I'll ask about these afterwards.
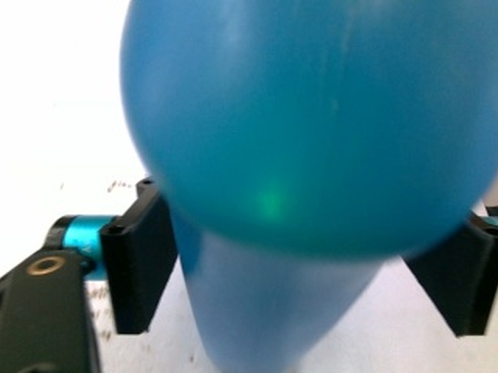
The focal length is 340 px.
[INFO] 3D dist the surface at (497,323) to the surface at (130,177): 231 mm
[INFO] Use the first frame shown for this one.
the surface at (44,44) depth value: 287 mm
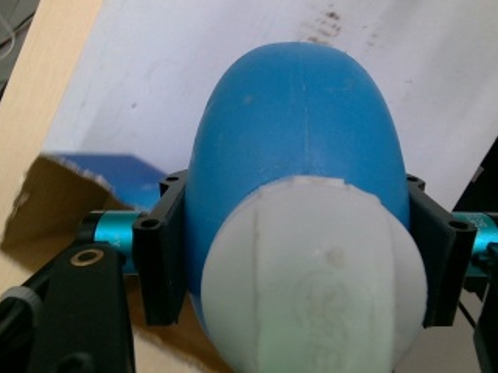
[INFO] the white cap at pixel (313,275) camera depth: 54 mm
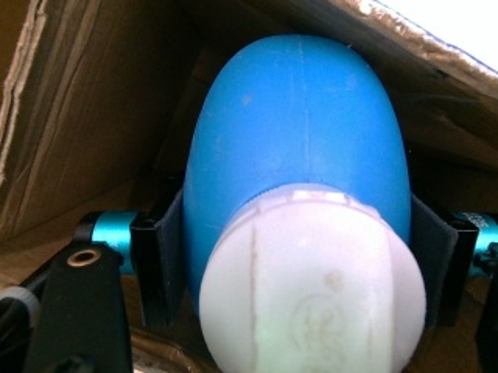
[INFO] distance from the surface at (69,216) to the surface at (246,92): 90 mm
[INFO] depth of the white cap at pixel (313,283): 54 mm
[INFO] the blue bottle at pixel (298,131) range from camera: 75 mm
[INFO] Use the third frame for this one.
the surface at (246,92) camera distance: 81 mm
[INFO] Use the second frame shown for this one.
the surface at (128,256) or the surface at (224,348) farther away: The surface at (128,256)
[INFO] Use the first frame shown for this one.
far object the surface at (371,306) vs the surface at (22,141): The surface at (22,141)
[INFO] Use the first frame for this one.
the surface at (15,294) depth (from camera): 59 mm
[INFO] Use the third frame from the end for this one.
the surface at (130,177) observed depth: 219 mm
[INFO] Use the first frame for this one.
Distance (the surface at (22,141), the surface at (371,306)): 243 mm
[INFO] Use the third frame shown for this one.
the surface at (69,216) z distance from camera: 130 mm
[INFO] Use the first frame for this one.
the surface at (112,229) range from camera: 78 mm
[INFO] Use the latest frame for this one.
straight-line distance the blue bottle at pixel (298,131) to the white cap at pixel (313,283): 35 mm
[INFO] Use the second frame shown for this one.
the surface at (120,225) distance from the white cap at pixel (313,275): 53 mm
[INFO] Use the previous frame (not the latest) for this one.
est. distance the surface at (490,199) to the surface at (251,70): 549 mm
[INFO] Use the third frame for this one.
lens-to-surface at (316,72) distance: 80 mm
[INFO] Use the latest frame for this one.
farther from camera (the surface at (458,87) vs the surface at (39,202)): The surface at (39,202)
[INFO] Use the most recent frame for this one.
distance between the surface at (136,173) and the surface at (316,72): 155 mm
